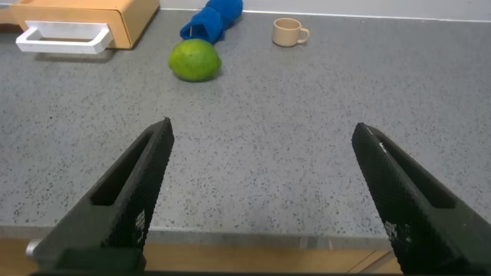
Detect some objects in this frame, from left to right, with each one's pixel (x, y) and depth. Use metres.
1. blue cloth: [209, 24]; 0.473 m
2. beige mug: [286, 31]; 0.481 m

